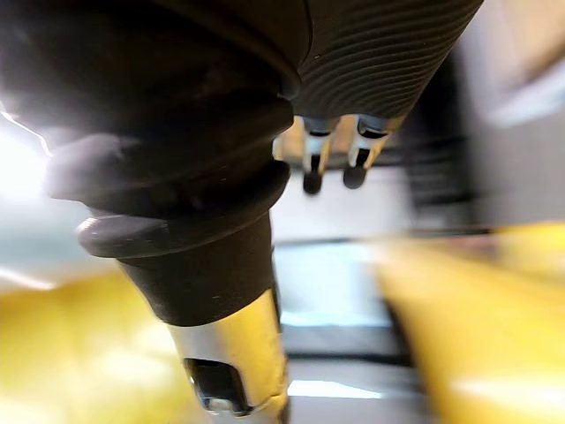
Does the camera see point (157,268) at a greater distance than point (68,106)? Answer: yep
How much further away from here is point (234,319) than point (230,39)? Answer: 28 mm
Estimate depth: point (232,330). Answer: 78 mm
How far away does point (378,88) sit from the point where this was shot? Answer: 91 mm
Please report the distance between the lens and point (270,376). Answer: 94 mm
